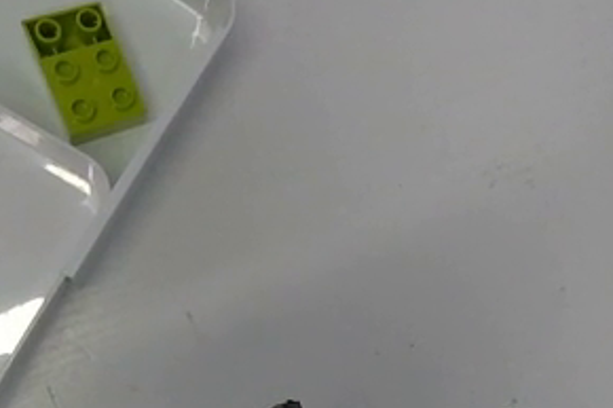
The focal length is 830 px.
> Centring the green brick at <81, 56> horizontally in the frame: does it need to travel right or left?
right
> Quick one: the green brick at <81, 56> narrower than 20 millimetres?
no
